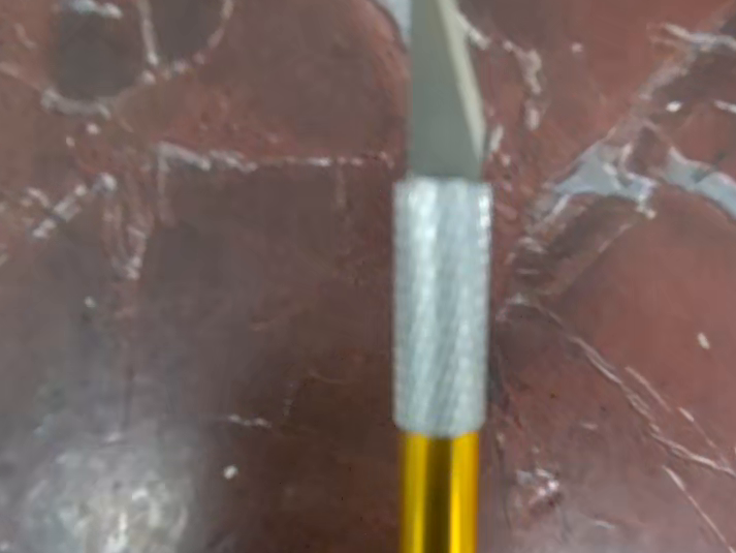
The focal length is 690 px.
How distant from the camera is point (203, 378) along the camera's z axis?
0.097 metres

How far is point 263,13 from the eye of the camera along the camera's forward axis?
0.312ft

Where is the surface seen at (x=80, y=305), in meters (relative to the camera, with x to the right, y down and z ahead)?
(-0.038, 0.004, 0.096)

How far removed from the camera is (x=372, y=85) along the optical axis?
96 millimetres

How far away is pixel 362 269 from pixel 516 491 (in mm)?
38

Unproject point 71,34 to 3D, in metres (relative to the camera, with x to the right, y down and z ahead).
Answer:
(-0.037, -0.028, 0.094)

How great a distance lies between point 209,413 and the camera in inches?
3.84

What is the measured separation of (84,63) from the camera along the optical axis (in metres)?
0.095

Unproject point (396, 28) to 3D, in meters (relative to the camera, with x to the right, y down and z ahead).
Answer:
(0.004, -0.031, 0.096)

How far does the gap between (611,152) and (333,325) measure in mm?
46

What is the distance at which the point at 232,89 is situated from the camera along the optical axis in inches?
3.76

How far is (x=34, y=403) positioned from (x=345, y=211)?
0.160 feet

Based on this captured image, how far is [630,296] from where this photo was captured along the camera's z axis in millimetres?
99

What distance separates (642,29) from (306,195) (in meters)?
0.052

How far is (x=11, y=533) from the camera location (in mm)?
98

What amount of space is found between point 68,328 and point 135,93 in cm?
3.0

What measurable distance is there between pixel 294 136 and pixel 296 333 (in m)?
0.025

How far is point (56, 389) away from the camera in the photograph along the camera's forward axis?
9.7 centimetres
